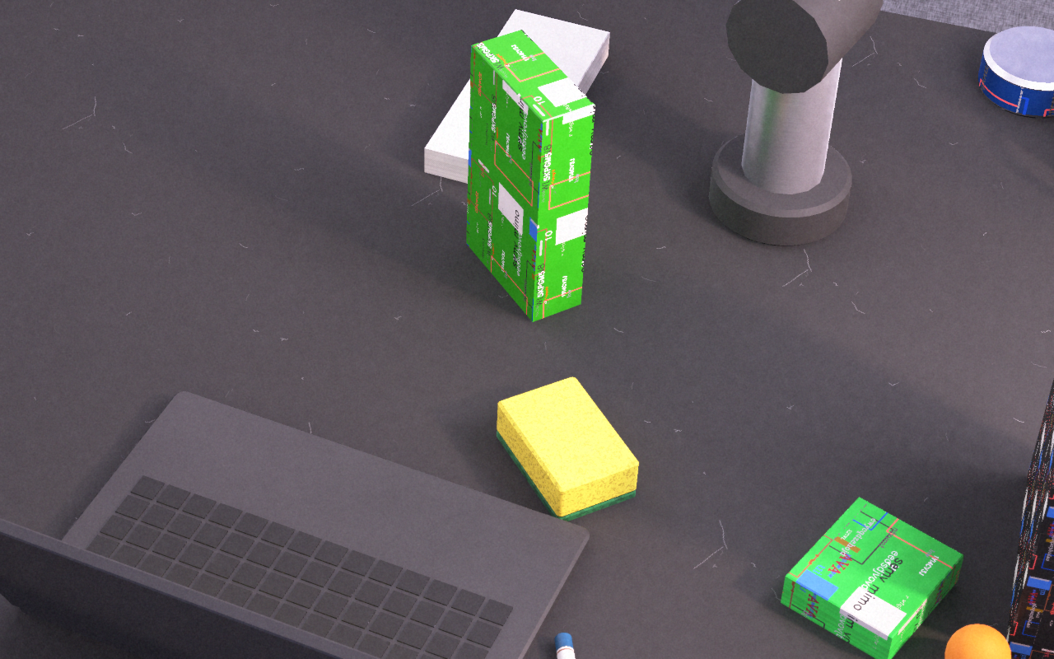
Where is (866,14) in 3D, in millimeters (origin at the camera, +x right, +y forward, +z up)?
(239, 1593, 222)

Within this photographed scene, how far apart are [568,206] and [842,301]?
0.748ft

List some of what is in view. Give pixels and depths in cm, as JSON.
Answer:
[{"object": "box", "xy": [528, 173], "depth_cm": 153.6}]

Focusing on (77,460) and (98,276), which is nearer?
(77,460)

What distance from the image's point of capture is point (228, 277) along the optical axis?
1.636 meters

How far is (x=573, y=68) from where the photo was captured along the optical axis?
1.794 meters

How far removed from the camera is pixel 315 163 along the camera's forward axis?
173.5 centimetres

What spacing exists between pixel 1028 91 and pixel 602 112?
337mm

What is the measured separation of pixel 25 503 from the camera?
1468 mm

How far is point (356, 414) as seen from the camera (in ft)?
5.048

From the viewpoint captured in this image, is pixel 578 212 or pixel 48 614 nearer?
pixel 48 614

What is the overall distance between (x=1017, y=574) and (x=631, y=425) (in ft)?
0.912

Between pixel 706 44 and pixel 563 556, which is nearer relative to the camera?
pixel 563 556

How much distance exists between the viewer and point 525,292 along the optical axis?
5.267 feet

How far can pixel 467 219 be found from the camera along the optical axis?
1.655 meters

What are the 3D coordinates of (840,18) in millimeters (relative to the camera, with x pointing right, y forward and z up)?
(216, 1563, 215)

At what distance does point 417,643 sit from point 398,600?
0.036 metres

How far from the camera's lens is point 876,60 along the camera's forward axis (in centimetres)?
186.0
